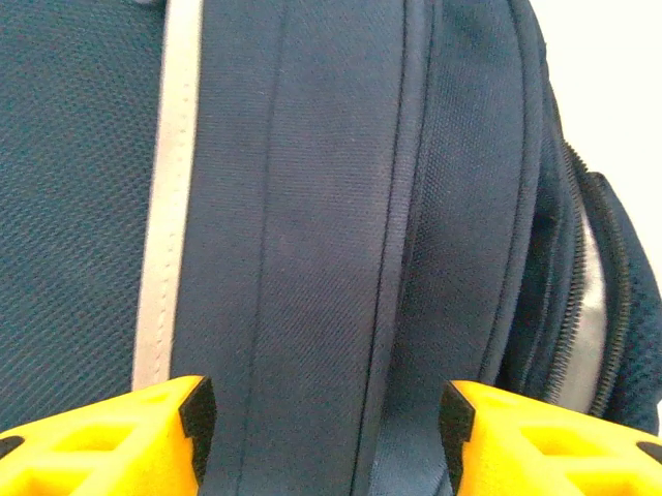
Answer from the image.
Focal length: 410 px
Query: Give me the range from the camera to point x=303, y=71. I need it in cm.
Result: About 10.0 cm
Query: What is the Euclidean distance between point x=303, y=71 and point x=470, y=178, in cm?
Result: About 5.0 cm
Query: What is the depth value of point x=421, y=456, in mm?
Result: About 116 mm
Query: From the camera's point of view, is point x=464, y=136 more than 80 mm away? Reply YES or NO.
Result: YES
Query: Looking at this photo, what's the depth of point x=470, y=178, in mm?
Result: About 106 mm
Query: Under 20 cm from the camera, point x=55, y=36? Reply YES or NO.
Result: YES
